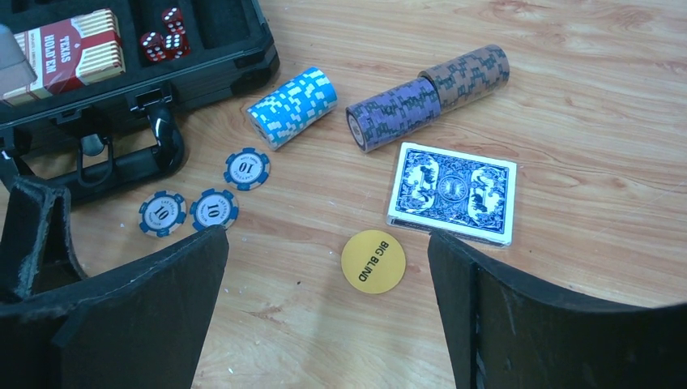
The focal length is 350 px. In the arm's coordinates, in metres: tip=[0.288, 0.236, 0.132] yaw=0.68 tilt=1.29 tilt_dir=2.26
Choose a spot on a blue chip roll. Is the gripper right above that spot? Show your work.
Blue chip roll: pixel (304, 99)
Where the gripper would land: (341, 281)
Error right in the image ~ -0.028 m
Error up in the image ~ 0.137 m
Image right, in the arm's axes = (cos(yaw), sin(yaw)) = (cos(0.68), sin(0.68)) = (0.778, 0.629)
Image up, in the arm's axes = (-sin(yaw), cos(yaw)) = (-0.629, 0.778)
Move = error right * image right + error up * image up = -0.028 * (0.778, 0.629) + 0.137 * (-0.629, 0.778) = (-0.108, 0.089) m
Goal = tip + move = (0.288, 0.236) + (-0.108, 0.089) = (0.180, 0.325) m
Distance to move = sqrt((-0.108)**2 + 0.089**2) = 0.140 m
Lined up (within 0.02 m)? 0.140 >= 0.02, so no
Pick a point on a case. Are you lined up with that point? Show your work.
Case: pixel (74, 121)
Where the gripper would land: (341, 281)
Error right in the image ~ -0.203 m
Error up in the image ~ 0.114 m
Image right, in the arm's axes = (cos(yaw), sin(yaw)) = (cos(0.68), sin(0.68)) = (0.778, 0.629)
Image up, in the arm's axes = (-sin(yaw), cos(yaw)) = (-0.629, 0.778)
Move = error right * image right + error up * image up = -0.203 * (0.778, 0.629) + 0.114 * (-0.629, 0.778) = (-0.230, -0.039) m
Goal = tip + move = (0.288, 0.236) + (-0.230, -0.039) = (0.058, 0.197) m
Distance to move = sqrt((-0.230)**2 + (-0.039)**2) = 0.233 m
Lined up (within 0.02 m)? 0.233 >= 0.02, so no
